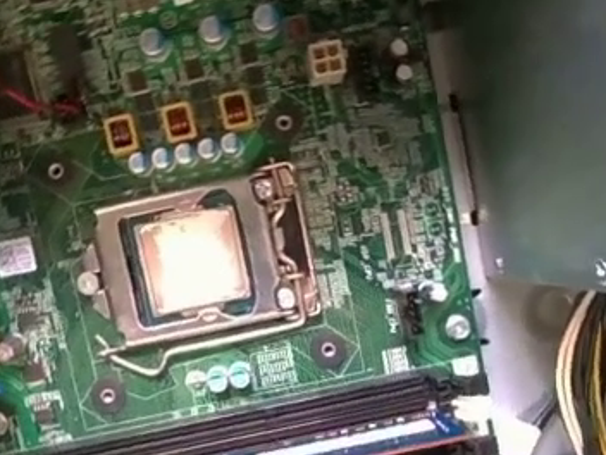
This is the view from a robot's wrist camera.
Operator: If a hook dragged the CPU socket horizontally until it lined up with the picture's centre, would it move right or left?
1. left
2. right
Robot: 2. right
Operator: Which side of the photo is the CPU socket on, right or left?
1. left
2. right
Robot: 1. left
